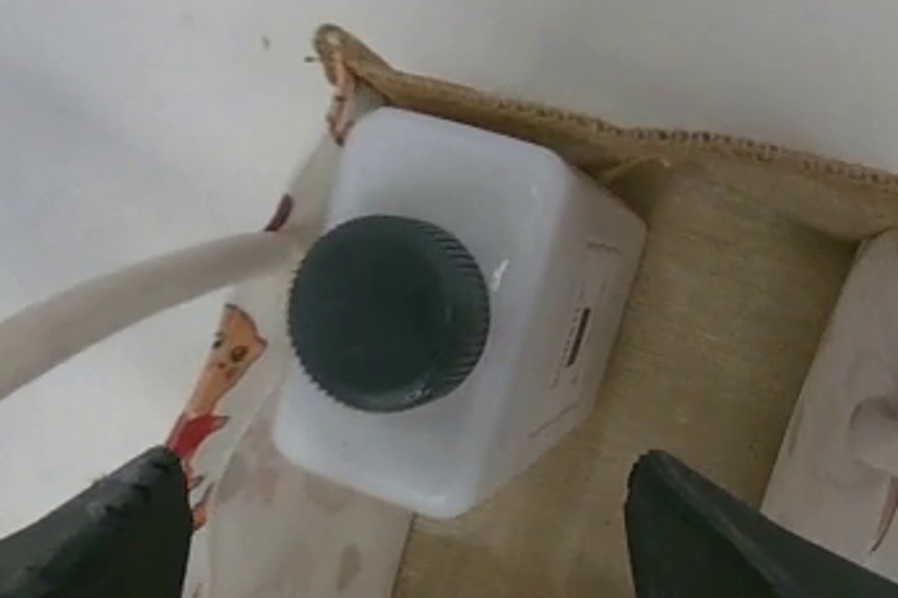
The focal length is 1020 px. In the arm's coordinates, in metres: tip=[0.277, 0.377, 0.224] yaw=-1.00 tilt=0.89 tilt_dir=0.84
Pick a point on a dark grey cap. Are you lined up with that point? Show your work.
Dark grey cap: at (428, 331)
Going straight down, the gripper lands at: (481, 437)
Offset right in the image ≈ -0.005 m
Offset up in the image ≈ 0.020 m
Image right, in the arm's axes = (cos(yaw), sin(yaw)) = (cos(-1.00), sin(-1.00)) = (0.540, -0.841)
Image up, in the arm's axes = (-sin(yaw), cos(yaw)) = (0.841, 0.540)
Move = offset right × image right + offset up × image up = -0.005 × (0.540, -0.841) + 0.020 × (0.841, 0.540) = (0.014, 0.015) m
Goal = tip + move = (0.277, 0.377) + (0.014, 0.015) = (0.291, 0.392) m
Distance to move = √(0.014² + 0.015²) = 0.021 m
Lined up (within 0.02 m)? 0.021 ≥ 0.02, so no
